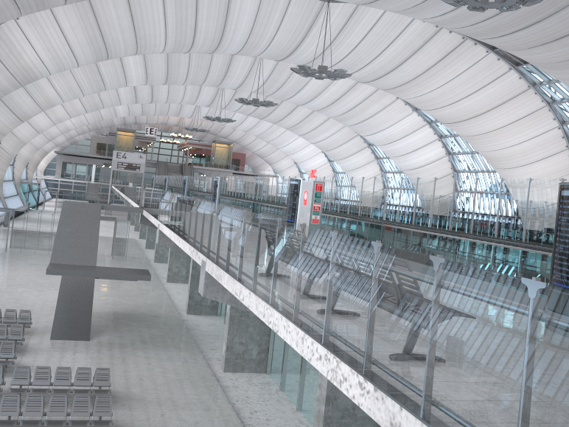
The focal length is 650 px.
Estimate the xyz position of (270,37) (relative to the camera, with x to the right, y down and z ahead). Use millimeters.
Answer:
(-1024, -12567, 46185)

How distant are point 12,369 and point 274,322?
15.9m

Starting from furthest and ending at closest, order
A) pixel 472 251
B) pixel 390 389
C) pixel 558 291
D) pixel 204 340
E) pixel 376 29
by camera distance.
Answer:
pixel 376 29 > pixel 204 340 > pixel 472 251 > pixel 390 389 > pixel 558 291

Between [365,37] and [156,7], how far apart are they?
48.0 feet

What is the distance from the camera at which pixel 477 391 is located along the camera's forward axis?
3.68m

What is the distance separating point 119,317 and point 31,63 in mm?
21312

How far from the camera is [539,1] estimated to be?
76.7ft

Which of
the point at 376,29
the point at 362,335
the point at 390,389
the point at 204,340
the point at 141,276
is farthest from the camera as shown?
the point at 376,29

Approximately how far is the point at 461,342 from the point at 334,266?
2195 mm

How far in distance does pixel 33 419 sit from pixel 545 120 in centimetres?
4434

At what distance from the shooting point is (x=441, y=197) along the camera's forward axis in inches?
654

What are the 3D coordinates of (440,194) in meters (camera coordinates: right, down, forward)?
(3.98, -0.49, 16.65)

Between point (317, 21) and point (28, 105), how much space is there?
3047 centimetres

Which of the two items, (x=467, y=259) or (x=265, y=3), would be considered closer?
(x=467, y=259)

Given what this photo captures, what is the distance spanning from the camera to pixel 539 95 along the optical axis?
48.3 metres

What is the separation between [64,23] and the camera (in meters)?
40.4

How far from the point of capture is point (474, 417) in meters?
3.69

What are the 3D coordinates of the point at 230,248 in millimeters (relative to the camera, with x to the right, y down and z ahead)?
(-871, 555, 10559)

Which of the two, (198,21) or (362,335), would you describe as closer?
(362,335)

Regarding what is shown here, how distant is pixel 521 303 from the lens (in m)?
3.37

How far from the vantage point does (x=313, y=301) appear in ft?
21.2

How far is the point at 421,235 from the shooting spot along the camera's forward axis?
14.3 meters

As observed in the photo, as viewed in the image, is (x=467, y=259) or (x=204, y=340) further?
(x=204, y=340)
